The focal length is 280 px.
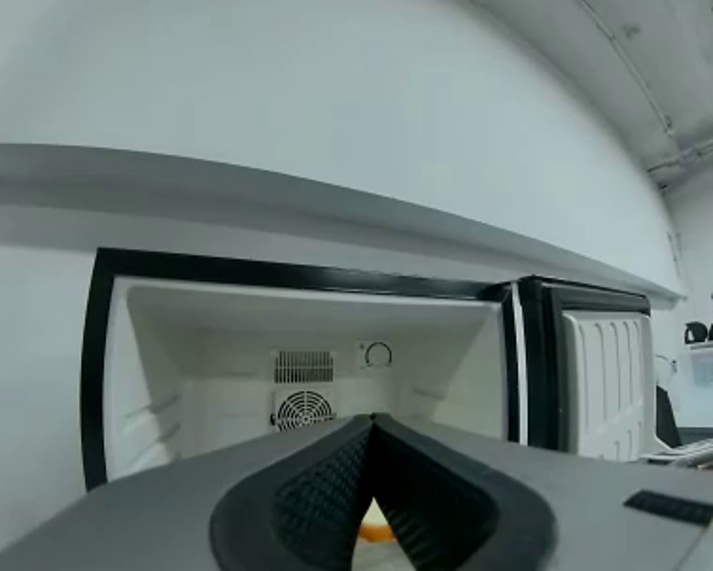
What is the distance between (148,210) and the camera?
50.0cm

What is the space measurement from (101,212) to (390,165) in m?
0.613

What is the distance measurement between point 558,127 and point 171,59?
1.579m

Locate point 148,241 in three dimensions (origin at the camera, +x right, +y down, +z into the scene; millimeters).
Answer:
(-411, -86, 492)

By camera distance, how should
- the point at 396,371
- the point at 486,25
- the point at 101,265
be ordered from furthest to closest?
1. the point at 486,25
2. the point at 396,371
3. the point at 101,265

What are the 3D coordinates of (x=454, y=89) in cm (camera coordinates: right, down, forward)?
(31.1, -62.5, 77.4)

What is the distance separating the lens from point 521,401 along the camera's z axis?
10.31 inches

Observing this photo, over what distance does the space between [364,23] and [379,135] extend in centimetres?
45.5

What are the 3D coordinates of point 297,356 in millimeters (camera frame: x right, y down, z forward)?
(-86, 105, 410)

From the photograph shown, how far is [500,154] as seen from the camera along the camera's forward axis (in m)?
0.793

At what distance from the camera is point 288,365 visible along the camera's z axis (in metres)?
0.402

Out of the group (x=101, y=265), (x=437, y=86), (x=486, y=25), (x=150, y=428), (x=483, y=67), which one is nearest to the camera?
(x=101, y=265)

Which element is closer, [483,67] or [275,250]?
[275,250]

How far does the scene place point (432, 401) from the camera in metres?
0.384

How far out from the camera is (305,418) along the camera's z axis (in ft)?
1.278

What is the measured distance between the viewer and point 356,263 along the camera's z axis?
2.202ft

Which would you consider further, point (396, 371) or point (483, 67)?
point (483, 67)

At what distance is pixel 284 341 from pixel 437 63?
3.169 ft

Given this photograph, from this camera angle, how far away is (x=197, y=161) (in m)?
0.428

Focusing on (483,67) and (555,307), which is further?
(483,67)

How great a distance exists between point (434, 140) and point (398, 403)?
2.034 ft

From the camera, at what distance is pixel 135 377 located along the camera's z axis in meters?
0.203

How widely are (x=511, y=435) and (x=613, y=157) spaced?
240.8cm
